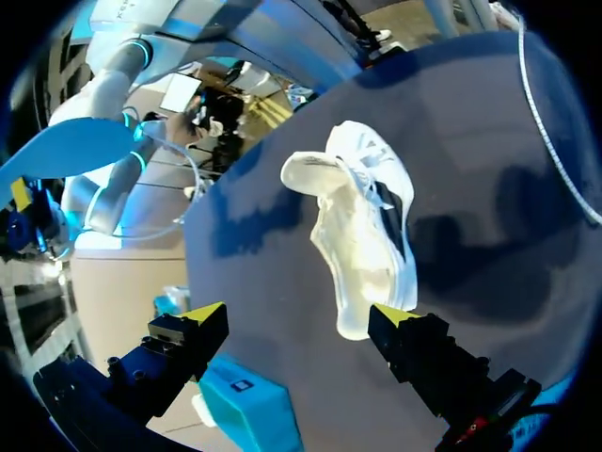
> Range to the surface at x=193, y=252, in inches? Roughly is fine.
Estimated at 32 in.
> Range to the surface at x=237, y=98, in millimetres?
It's roughly 2035 mm from the lens.
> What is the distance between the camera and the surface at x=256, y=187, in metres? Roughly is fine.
0.48 m from the camera.
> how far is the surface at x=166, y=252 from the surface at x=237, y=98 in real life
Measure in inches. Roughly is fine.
~81 in
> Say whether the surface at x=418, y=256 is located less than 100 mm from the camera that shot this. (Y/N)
N
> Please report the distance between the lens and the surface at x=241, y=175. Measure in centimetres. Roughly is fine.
I'd say 53 cm.
